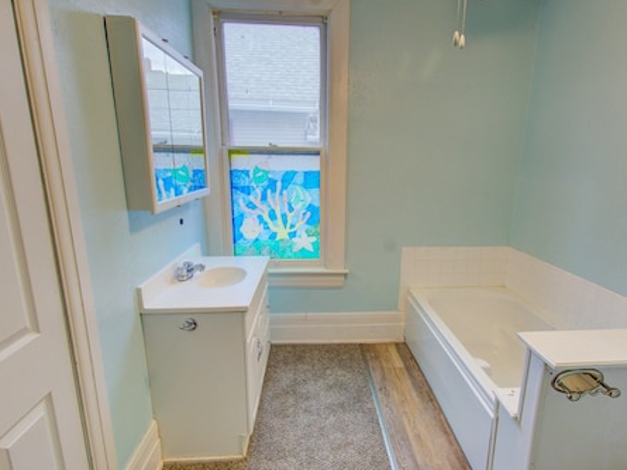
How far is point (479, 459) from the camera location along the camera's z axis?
1.61 meters

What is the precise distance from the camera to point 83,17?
1367 millimetres

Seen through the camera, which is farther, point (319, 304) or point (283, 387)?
point (319, 304)

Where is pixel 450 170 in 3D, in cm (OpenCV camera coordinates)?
(101, -46, 276)

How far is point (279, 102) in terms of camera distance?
2.75 m

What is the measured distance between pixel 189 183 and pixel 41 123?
991mm

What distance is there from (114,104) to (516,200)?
101 inches

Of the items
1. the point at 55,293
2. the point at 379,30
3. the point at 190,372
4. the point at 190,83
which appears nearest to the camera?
the point at 55,293

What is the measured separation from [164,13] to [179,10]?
0.31 m

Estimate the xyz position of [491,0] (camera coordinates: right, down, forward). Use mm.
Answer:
(1175, -1529, 2532)

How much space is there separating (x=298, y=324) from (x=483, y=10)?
2543 millimetres

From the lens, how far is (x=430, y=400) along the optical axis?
2.21 meters

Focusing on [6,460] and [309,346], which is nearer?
[6,460]

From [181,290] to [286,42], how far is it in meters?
1.82

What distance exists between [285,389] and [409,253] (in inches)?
52.3

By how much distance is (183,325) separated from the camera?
5.67 ft

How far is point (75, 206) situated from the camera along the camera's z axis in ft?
4.06

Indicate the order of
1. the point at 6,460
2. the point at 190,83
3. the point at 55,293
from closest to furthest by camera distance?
the point at 6,460 → the point at 55,293 → the point at 190,83

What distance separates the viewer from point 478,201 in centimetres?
279

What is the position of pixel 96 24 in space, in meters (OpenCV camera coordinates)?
(-0.74, -0.72, 1.44)

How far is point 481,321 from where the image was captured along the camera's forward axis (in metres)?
2.72

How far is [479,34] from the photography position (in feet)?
8.49
